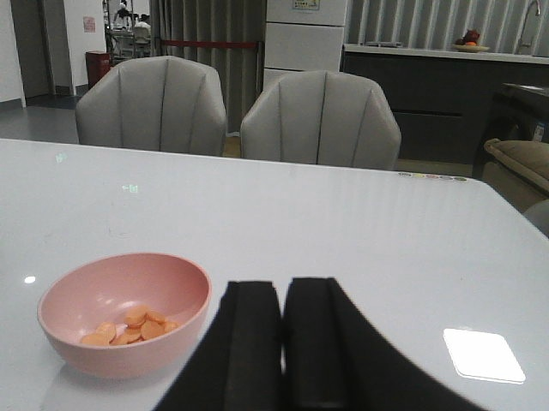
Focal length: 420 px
Q: What's the distance to pixel (309,271) from the camera position? Answer in a sentence.
A: Along the camera's viewing axis, pixel (309,271) is 0.51 meters out.
Q: What's the distance to pixel (528,182) from the camera position? Answer in a sentence.
A: Along the camera's viewing axis, pixel (528,182) is 1.33 meters out.
Q: What's the distance to pixel (275,103) from the camera position? Answer in a sentence.
A: Along the camera's viewing axis, pixel (275,103) is 1.29 meters out.
Q: What's the distance to pixel (248,380) from the camera position? Answer in a sentence.
A: Along the camera's viewing axis, pixel (248,380) is 0.08 meters out.
Q: What's the distance to pixel (198,72) from the camera position? Answer in a sentence.
A: Along the camera's viewing axis, pixel (198,72) is 1.36 meters out.
Q: What's the distance to pixel (193,112) from the camera position? Answer in a sentence.
A: Along the camera's viewing axis, pixel (193,112) is 1.35 meters out.
